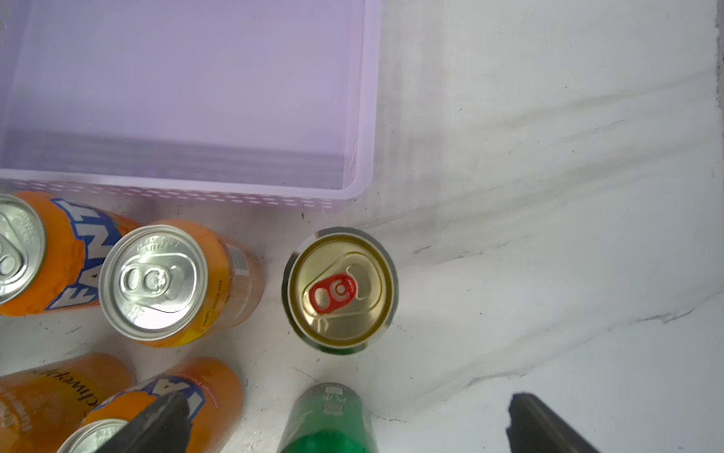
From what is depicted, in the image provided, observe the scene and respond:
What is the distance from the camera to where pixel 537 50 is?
331 millimetres

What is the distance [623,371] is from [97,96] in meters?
0.514

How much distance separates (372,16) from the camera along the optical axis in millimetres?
232

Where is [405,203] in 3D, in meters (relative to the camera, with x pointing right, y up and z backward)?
(0.038, 0.019, -0.298)

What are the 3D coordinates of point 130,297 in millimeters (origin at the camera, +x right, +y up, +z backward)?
(-118, -33, -165)

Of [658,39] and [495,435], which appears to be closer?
[495,435]

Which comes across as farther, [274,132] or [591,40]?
[591,40]

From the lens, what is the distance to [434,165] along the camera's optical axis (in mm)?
306

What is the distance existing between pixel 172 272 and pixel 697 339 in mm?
414

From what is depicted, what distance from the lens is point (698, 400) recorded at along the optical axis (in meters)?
0.292

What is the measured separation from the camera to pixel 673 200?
0.318m

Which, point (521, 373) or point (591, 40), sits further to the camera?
point (591, 40)

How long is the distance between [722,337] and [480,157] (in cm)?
25.2

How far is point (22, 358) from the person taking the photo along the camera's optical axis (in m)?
0.259

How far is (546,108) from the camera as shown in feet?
1.058

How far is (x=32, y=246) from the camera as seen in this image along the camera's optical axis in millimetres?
166

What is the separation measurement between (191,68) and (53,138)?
13.4 cm

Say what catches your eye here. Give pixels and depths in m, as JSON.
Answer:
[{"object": "gold-top can", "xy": [340, 287], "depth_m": 0.172}, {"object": "lilac basket", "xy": [174, 190], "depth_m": 0.218}, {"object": "green can", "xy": [329, 439], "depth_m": 0.173}]
